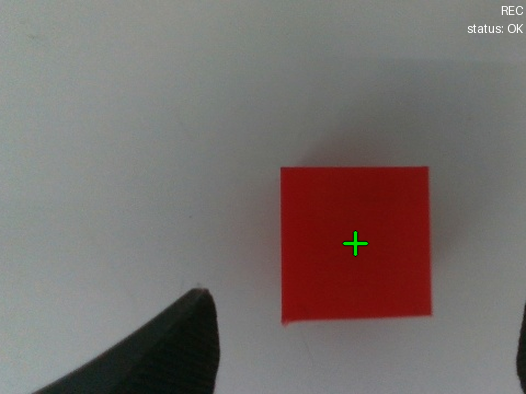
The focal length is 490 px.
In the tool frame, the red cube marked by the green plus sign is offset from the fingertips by 0 centimeters left, 1 centimeter up and 4 centimeters forward.
